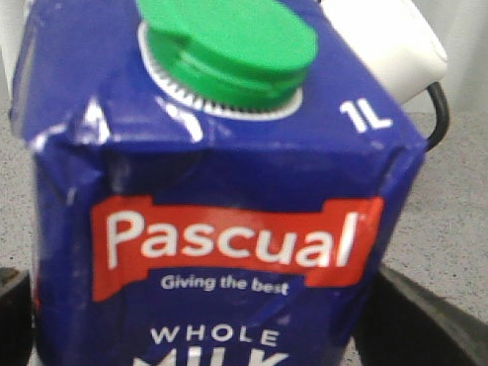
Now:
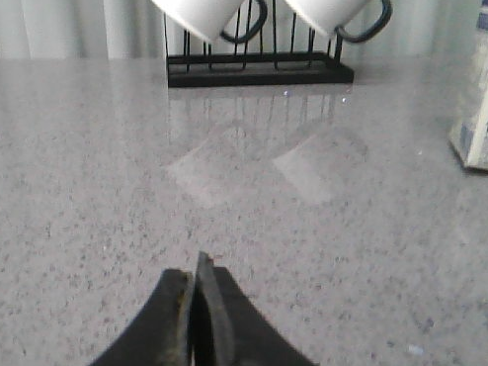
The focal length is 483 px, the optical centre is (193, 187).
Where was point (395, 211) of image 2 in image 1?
out of view
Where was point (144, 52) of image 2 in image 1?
hidden
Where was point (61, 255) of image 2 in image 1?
out of view
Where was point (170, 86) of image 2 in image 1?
hidden
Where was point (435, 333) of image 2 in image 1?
out of view
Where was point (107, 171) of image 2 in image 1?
out of view
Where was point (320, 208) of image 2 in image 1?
out of view
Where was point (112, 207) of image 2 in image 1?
out of view
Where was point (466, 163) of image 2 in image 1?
out of view
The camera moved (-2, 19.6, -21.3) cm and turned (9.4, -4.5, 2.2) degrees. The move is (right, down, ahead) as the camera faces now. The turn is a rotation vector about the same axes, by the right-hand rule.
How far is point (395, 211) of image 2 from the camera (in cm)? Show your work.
In image 1: out of view, so can't triangulate
Depth by eye: about 30.0 cm
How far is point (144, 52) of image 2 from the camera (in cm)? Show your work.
In image 1: hidden, so can't triangulate
Depth by eye: about 75.0 cm
